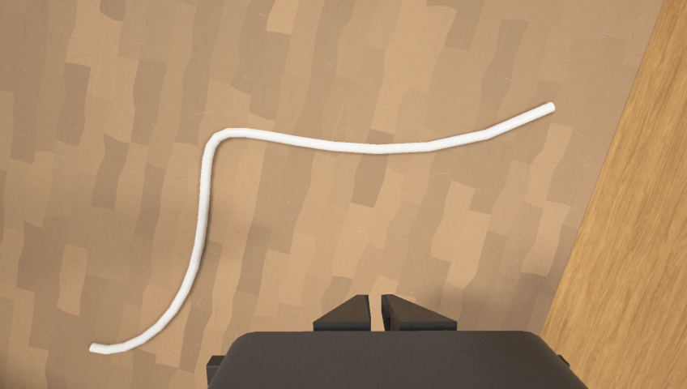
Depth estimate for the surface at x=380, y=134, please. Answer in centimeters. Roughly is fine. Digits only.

27

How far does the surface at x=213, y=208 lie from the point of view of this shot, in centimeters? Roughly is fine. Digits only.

29

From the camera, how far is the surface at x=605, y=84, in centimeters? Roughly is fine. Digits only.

26

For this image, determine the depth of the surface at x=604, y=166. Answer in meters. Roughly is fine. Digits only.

1.11

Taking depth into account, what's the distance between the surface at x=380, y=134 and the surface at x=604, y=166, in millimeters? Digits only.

1134

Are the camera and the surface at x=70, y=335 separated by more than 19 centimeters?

Yes

